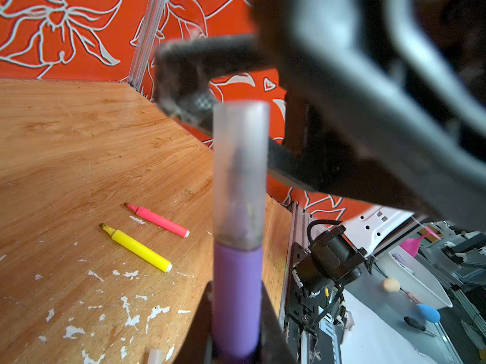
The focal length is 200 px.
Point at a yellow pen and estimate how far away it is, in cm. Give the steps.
Position in the image: (119, 237)
Opposite edges: (99, 224), (170, 269)
Apparent size = √((170 - 99)² + (269 - 224)²) = 84 px
True size ≈ 12.4 cm
Depth = focal length × true size / apparent size = 200 × 12.4 / 84 = 29.5 cm
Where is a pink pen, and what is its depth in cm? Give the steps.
Position in the image: (141, 211)
Opposite edges: (124, 203), (188, 235)
Apparent size = √((188 - 124)² + (235 - 203)²) = 72 px
True size ≈ 12.3 cm
Depth = focal length × true size / apparent size = 200 × 12.3 / 72 = 34.2 cm
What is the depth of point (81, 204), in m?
0.323
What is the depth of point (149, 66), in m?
0.749
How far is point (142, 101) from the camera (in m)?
0.678
